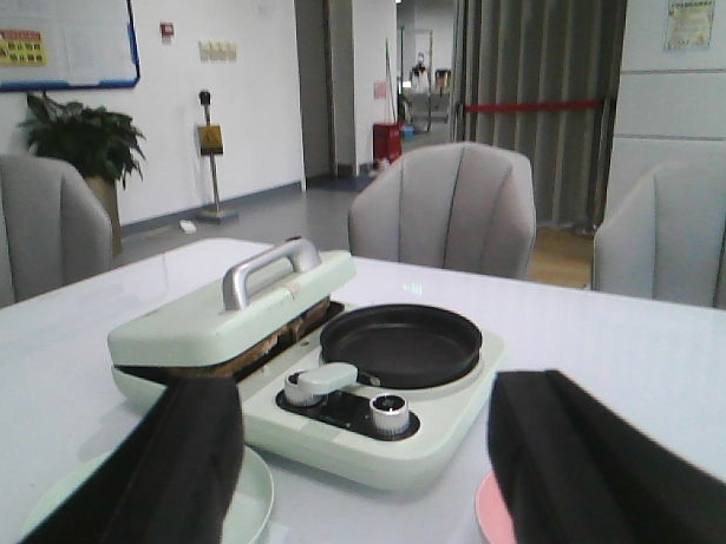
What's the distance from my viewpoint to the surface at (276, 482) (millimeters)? 502
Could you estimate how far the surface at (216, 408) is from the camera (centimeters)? 9.9
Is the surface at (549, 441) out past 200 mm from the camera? no
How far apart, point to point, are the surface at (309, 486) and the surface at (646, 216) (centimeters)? 101.7
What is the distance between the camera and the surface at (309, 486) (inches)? 19.5
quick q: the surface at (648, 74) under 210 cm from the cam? no
